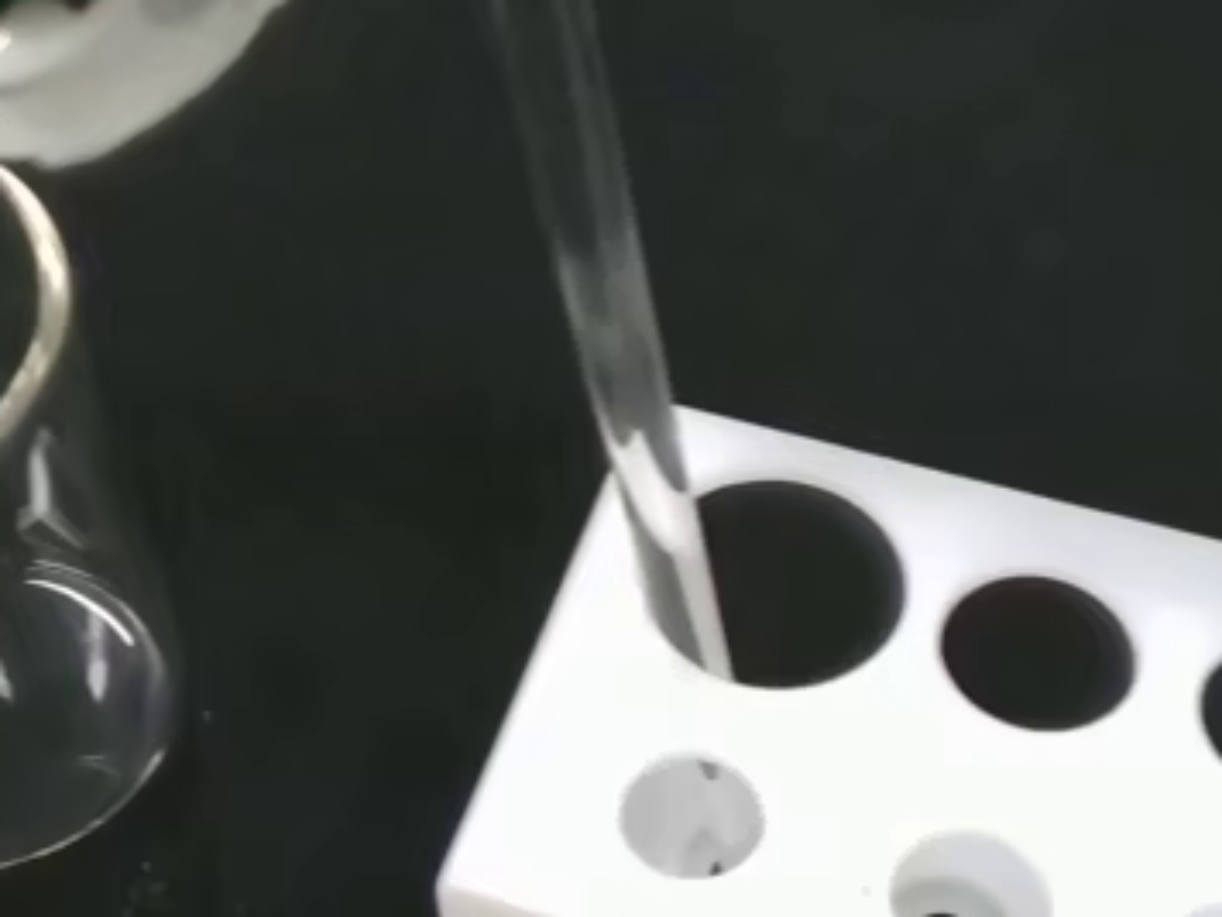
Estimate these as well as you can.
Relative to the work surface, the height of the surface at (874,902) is 9 centimeters.
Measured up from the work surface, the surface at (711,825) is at 8 centimeters.
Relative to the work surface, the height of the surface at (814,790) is 9 centimeters.
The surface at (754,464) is 9 centimeters above the work surface.
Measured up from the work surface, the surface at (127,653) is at 3 centimeters.
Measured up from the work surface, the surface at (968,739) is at 9 centimeters.
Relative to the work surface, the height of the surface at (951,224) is 0 centimeters.
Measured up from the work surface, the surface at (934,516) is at 9 centimeters.
